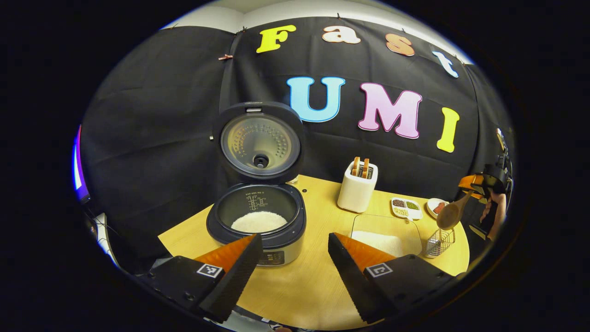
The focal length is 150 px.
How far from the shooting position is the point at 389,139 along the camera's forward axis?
63.5 cm

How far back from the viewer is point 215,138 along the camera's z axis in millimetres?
329

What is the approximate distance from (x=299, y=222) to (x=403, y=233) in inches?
14.79

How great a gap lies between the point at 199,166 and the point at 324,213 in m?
0.827

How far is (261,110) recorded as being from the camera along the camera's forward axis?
11.07 inches

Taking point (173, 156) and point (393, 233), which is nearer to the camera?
point (393, 233)

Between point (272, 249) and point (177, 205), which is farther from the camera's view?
point (177, 205)

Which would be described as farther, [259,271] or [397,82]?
[397,82]

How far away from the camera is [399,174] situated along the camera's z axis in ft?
2.155

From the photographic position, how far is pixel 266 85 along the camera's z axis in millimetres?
797

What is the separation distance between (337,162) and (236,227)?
62.0 centimetres

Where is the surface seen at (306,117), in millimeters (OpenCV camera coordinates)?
(63, -327, 768)

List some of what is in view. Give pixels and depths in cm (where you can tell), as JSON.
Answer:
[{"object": "rice cooker", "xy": [256, 221], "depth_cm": 41.2}, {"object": "wire chopstick holder", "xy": [439, 242]}, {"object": "wooden spoon", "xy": [451, 213]}, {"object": "white toaster", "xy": [358, 186], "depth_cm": 49.0}]

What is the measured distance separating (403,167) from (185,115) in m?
1.294

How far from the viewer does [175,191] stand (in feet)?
2.211

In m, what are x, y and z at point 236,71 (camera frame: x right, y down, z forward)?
(-0.430, -0.818, 0.790)

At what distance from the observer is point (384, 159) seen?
2.211 ft

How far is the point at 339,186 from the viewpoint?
741 millimetres
